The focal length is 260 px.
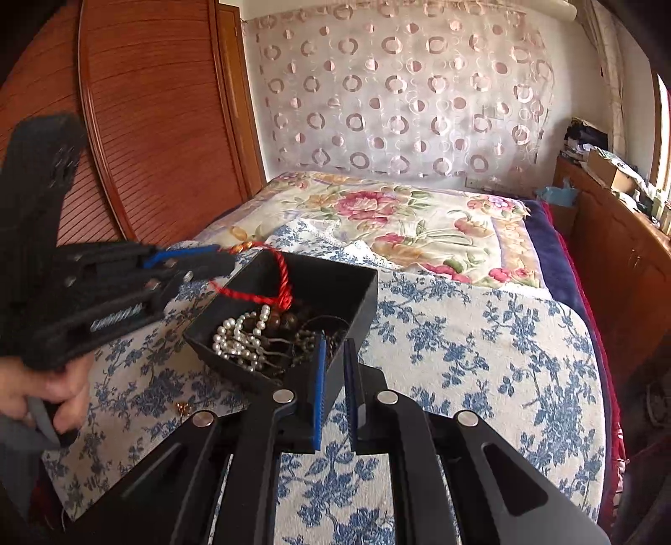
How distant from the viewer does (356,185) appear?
1.264m

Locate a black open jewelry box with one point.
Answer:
(360, 289)

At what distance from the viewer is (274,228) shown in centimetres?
98.8

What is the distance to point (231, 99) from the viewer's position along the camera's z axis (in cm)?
98.9

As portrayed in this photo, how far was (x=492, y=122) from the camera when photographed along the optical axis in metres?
1.309

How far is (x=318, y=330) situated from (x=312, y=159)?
209.5cm

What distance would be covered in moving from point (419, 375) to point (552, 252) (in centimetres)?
95.1

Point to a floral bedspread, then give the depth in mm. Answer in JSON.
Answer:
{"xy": [399, 218], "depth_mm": 990}

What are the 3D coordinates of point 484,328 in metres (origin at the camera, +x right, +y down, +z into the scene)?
(0.152, 0.046, 0.227)

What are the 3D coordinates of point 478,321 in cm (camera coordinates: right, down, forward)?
(14.9, 3.9, 23.5)

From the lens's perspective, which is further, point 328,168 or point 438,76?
point 328,168

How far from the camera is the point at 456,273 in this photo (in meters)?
0.699

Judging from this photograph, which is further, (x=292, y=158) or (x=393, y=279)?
(x=292, y=158)

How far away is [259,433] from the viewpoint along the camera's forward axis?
6.1cm

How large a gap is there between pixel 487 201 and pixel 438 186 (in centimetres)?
86.4

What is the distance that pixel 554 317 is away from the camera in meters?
0.218

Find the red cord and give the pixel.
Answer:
[285,285]

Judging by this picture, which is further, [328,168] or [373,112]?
[328,168]

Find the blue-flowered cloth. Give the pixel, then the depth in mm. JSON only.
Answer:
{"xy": [482, 356], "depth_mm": 205}

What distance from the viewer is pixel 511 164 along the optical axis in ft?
4.693

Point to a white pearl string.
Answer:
[241,340]

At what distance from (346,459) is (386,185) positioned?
1263mm

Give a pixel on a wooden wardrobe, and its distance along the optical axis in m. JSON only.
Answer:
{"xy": [139, 125], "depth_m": 0.609}
